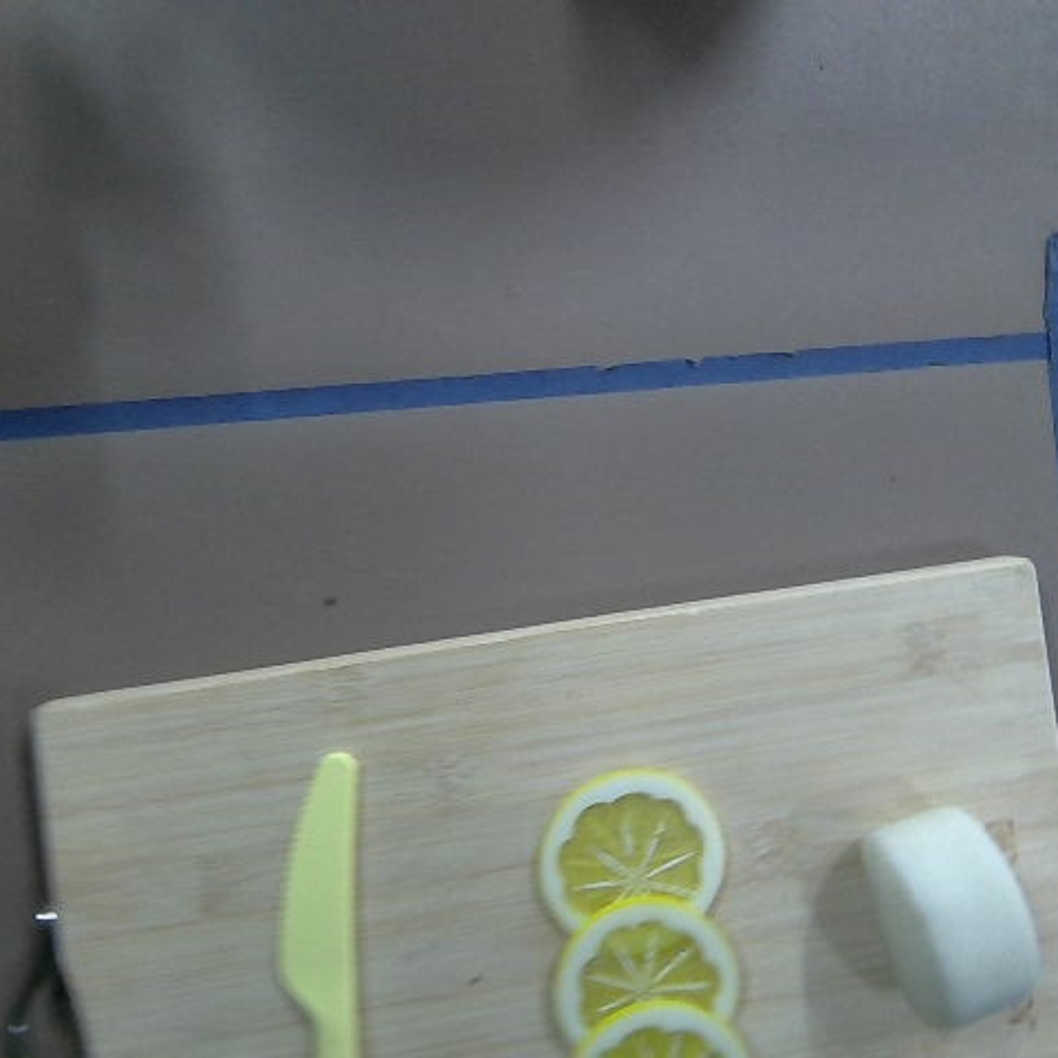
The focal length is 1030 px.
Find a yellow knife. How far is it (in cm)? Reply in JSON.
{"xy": [318, 898], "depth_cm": 32.3}
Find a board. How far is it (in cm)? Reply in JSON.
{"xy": [827, 710], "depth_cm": 34.2}
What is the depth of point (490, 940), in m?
0.329
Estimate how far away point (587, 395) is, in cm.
35.5
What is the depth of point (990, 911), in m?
0.304
